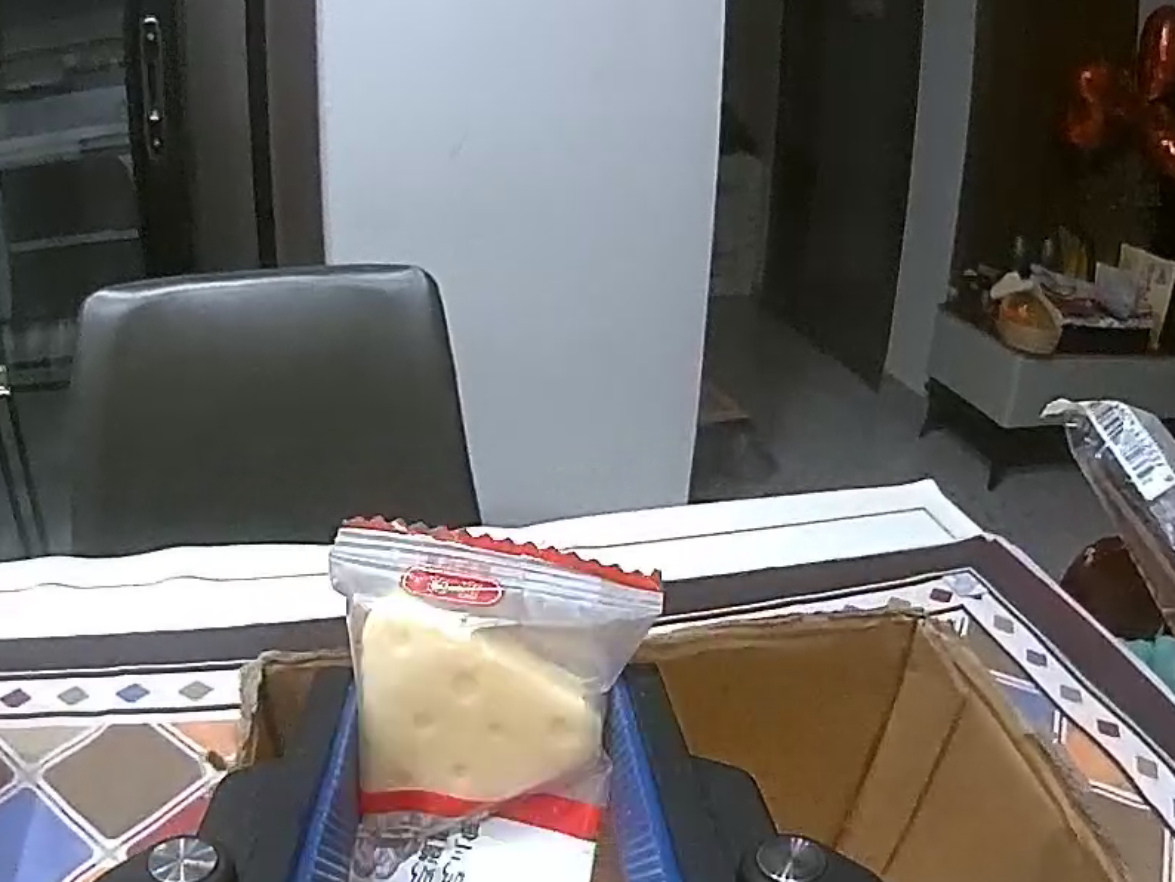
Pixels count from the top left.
(1) For a robot that picked up the pale cheese-shaped cake, which way would it carry it to reach the brown cardboard box at (876,739), left or right in the frame?
Solution: Right.
(2) Is the measured width of the pale cheese-shaped cake below 7 cm? Write 1 for yes and 0 for no.
Solution: 1
(3) Using the brown cardboard box at (876,739) as the baseline, is the pale cheese-shaped cake farther from the camera or closer to it?
Solution: Closer.
